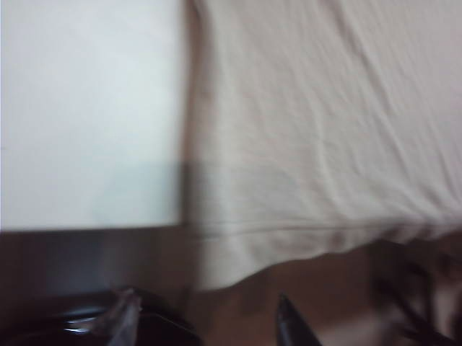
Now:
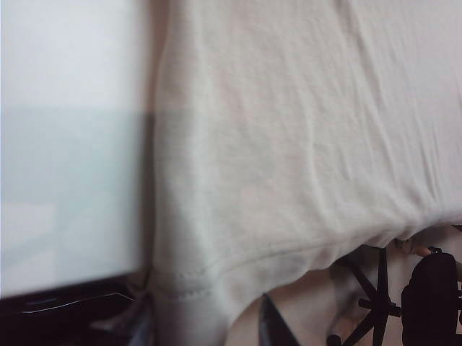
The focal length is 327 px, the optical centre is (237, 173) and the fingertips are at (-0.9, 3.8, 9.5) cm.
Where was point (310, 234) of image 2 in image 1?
[322, 216]
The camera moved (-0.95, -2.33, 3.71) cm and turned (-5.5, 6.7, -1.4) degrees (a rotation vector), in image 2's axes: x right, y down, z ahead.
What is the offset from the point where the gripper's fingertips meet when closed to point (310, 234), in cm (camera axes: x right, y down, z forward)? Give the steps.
Same point in image 1: (322, 216)
Lens distortion: small
Without the rotation = (322, 216) rotated by (5.5, -6.7, 1.4) degrees = (281, 185)
Parallax in y = 185 - 234 = -49 px
Pixels from centre = 185 - 173 = 12 px
Depth = (focal length * move down - pixels from centre * move ahead) / parallax = (327 * (-2.33) - 12 * 3.71) / (-49) = (-761.91 - 44.52) / (-49) = -806.43 / (-49) = 16.5 cm
Right of the camera = (x - centre x) * depth / focal length = (310 - 237) * 16.5 / 327 = 3.7 cm
Down from the camera = (y - centre y) * depth / focal length = (234 - 173) * 16.5 / 327 = 3.1 cm
Offset = (right, down, depth) - fingertips = (3.7, 3.1, 16.5) - (-0.9, 3.8, 9.5) = (4.6, -0.7, 7.0) cm
Between the fingers? no
